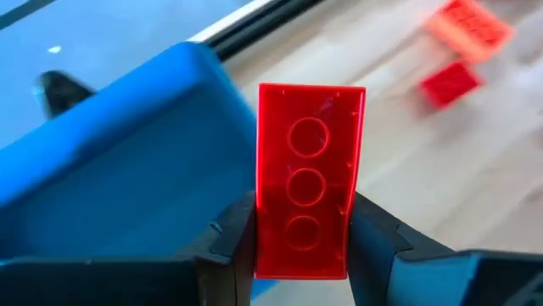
how wide the small red block at (310,115) is? Answer: 3.1 centimeters
Please estimate the real-world length of the small red block at (310,115), taking its longest visible dimension. Answer: 6.3 centimeters
Length of the straight line joining the small red block at (310,115) and the blue tray at (121,177)? Answer: 23.5 centimeters
Who's farther from the camera here, the small red block at (310,115) or the blue tray at (121,177)? Answer: the blue tray
